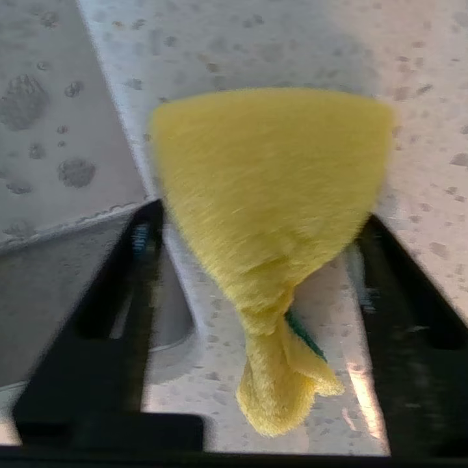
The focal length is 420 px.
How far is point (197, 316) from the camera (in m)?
0.141
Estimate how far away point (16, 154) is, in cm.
34.4
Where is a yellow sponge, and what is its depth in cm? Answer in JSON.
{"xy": [271, 153], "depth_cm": 9.9}
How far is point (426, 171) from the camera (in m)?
0.123
